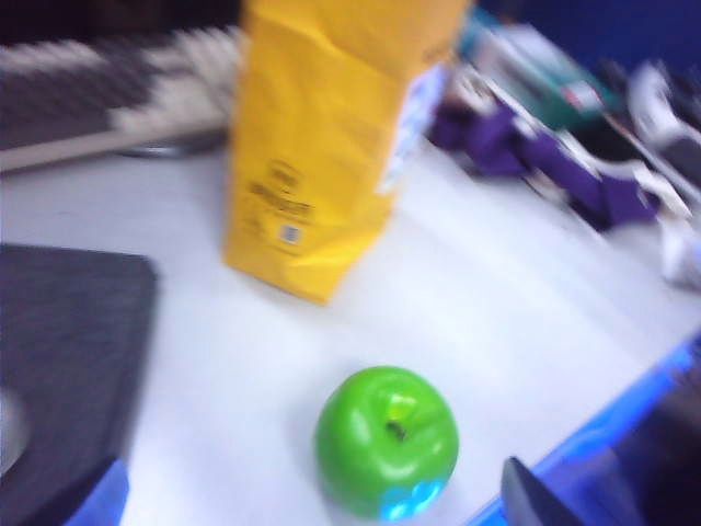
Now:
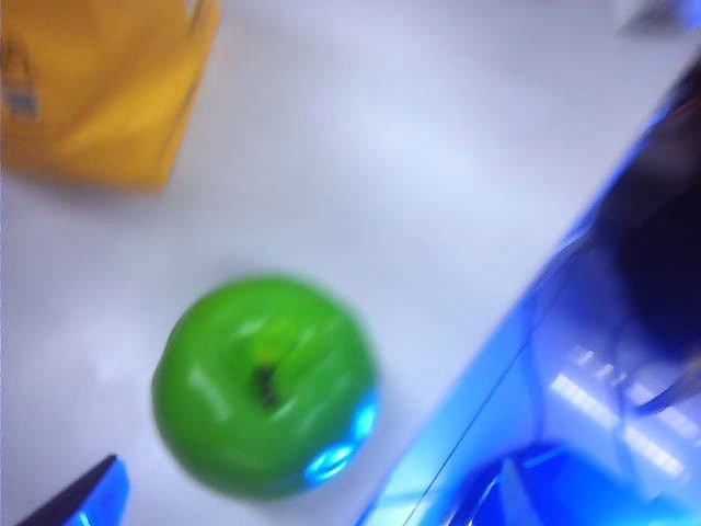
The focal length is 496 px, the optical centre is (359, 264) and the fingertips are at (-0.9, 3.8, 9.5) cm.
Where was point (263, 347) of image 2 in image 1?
[395, 409]
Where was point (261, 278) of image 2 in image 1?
[395, 369]
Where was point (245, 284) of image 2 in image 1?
[387, 369]
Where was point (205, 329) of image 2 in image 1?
[363, 387]
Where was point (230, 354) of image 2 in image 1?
[378, 405]
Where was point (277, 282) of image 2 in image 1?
[406, 373]
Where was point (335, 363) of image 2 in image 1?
[434, 433]
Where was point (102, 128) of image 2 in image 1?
[316, 258]
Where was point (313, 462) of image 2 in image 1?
[413, 490]
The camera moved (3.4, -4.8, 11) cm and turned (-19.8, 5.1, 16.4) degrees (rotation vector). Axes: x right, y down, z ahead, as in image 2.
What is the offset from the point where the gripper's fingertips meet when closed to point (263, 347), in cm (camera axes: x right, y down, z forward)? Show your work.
In image 1: (395, 409)
Lens distortion: small
With the camera's turn undone = (395, 409) rotated by (19.8, -5.1, -16.4) degrees = (364, 226)
Parallax in y = 226 − 347 = -121 px
Pixels from centre = 226 − 264 = -38 px
Depth = (focal length × move down − pixels from centre × move ahead) ÷ parallax = (496 × (-4.8) − (-38) × 11) ÷ (-121) = (-2380.8 − (-418)) ÷ (-121) = -1962.8 ÷ (-121) = 16.2 cm
Right of the camera = (x − centre x) × depth ÷ focal length = (263 − 359) × 16.2 ÷ 496 = -3.1 cm
Down from the camera = (y − centre y) × depth ÷ focal length = (347 − 264) × 16.2 ÷ 496 = 2.7 cm
Offset = (right, down, depth) − fingertips = (-3.1, 2.7, 16.2) − (-0.9, 3.8, 9.5) = (-2.2, -1.1, 6.7) cm
Is that point where the fingertips would close? no
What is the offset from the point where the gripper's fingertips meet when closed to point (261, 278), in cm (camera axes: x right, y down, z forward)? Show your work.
In image 1: (395, 369)
Lens distortion: small
With the camera's turn undone = (395, 369) rotated by (19.8, -5.1, -16.4) degrees = (354, 190)
Parallax in x = 354 − 261 = 93 px
Pixels from centre = 354 − 359 = -5 px
Depth = (focal length × move right − pixels from centre × move ahead) ÷ parallax = (496 × 3.4 − (-5) × 11) ÷ 93 = (1686.4 − (-55)) ÷ 93 = 1741.4 ÷ 93 = 18.7 cm
Right of the camera = (x − centre x) × depth ÷ focal length = (261 − 359) × 18.7 ÷ 496 = -3.7 cm
Down from the camera = (y − centre y) × depth ÷ focal length = (278 − 264) × 18.7 ÷ 496 = 0.5 cm
Offset = (right, down, depth) − fingertips = (-3.7, 0.5, 18.7) − (-0.9, 3.8, 9.5) = (-2.8, -3.3, 9.2) cm
Is that point where the fingertips would close? no
